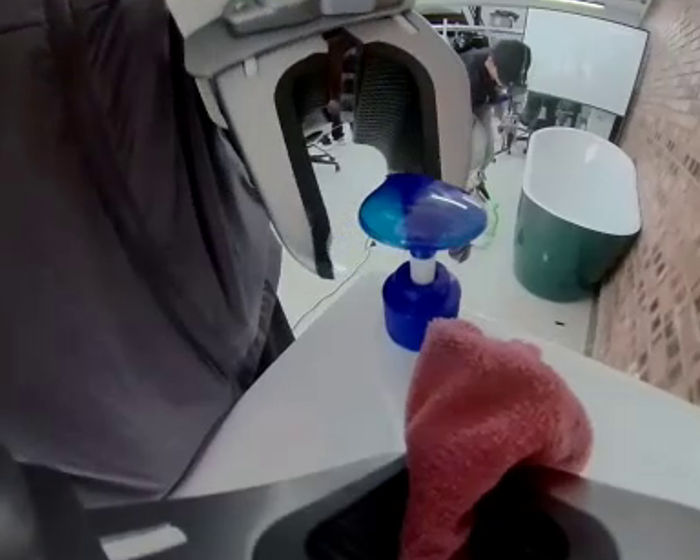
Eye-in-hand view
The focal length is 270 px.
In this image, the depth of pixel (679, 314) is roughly 32.8 centimeters.
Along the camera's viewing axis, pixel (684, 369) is 25.0 centimeters out.
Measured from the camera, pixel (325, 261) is 11.0 centimeters away.
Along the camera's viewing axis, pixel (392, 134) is 14.4 centimeters out.
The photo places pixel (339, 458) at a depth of 16.0 centimeters.
